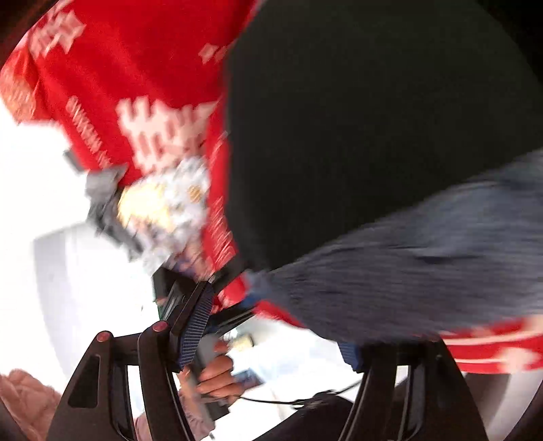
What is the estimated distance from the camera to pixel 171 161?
0.567 m

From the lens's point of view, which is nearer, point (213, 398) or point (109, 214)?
point (213, 398)

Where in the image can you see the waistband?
(424,254)

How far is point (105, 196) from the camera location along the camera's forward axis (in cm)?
71.1

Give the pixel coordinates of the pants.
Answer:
(373, 119)

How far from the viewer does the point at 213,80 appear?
32.5 cm

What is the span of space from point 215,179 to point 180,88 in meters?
0.239

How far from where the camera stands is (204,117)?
43.7cm

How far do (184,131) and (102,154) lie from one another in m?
0.385

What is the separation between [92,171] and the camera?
58.9 cm

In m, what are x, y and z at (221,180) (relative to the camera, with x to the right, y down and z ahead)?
(-0.102, -0.112, 0.453)

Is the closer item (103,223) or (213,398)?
(213,398)

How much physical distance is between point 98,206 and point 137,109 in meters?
0.605

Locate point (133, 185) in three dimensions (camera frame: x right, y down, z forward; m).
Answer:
(-0.524, -0.179, 0.693)

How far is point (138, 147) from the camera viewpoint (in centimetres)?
52.2

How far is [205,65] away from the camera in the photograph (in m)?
0.283

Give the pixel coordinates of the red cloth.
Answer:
(136, 68)

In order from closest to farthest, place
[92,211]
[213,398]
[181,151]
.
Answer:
1. [213,398]
2. [181,151]
3. [92,211]

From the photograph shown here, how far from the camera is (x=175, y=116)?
40.1 centimetres

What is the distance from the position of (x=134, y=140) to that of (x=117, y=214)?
1.350 ft
